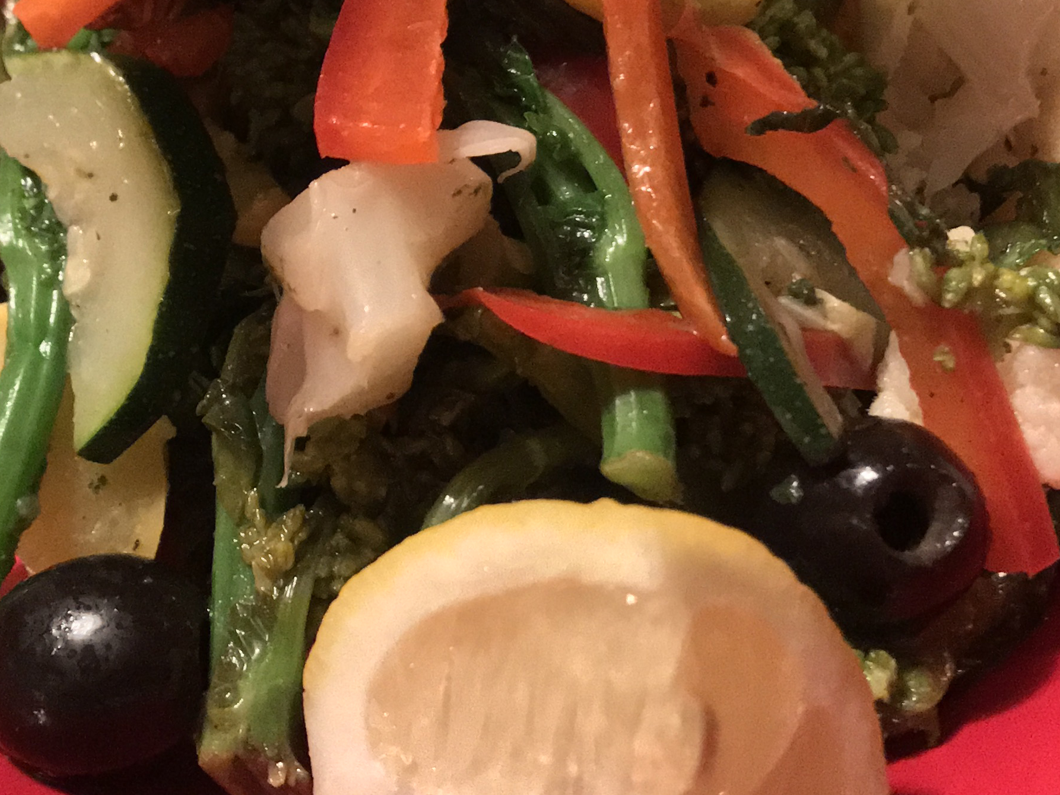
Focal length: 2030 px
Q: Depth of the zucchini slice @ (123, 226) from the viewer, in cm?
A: about 21.0 cm
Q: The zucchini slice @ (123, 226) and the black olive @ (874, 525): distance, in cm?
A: about 8.1 cm
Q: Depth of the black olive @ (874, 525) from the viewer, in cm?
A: about 19.0 cm
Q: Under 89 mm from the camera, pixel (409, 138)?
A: no
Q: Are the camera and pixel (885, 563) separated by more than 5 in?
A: yes
